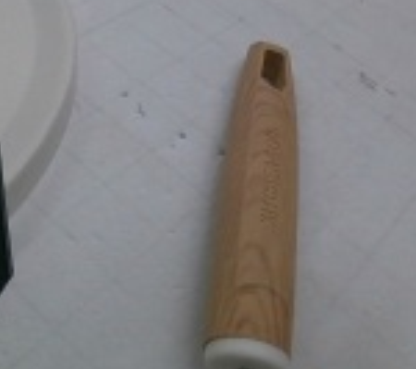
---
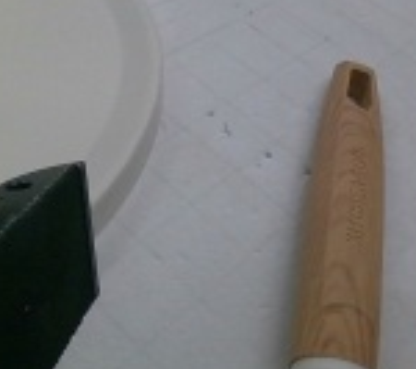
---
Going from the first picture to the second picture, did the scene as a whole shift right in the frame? yes
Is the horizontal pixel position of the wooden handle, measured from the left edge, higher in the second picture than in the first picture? yes
